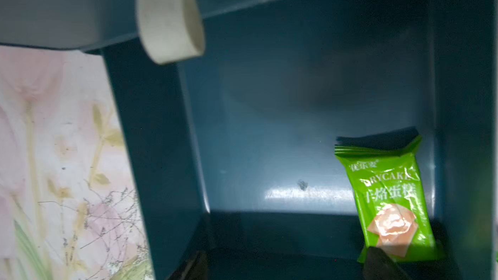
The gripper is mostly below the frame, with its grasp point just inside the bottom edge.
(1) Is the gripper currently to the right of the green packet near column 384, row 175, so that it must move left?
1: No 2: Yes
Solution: 1: No
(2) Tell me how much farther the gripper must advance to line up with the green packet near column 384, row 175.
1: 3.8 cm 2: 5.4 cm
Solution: 2: 5.4 cm
